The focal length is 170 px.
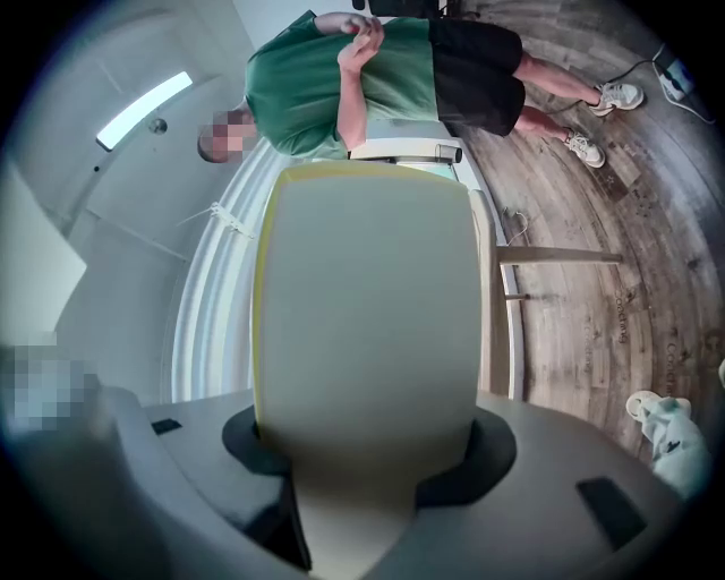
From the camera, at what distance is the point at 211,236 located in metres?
0.840

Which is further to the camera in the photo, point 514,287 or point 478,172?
point 478,172

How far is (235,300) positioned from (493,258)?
1472 millimetres

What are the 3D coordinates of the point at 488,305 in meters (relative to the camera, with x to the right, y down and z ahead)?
(0.235, 0.023, 0.283)

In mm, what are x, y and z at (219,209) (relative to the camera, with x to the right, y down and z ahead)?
(-927, -537, 827)

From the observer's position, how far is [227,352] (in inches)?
39.42

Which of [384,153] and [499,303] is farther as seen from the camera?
[384,153]

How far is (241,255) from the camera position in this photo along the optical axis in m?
1.109

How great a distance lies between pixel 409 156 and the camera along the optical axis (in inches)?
71.74

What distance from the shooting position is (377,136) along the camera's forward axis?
64.69 inches

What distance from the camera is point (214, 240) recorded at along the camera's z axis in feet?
2.831

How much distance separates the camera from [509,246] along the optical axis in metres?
0.354

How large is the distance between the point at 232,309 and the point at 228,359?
372 millimetres

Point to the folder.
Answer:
(368, 296)

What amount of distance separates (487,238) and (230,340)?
1.516 meters

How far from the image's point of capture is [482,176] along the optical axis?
4.239ft

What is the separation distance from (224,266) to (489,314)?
4.628ft

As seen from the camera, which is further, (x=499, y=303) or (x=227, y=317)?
(x=227, y=317)
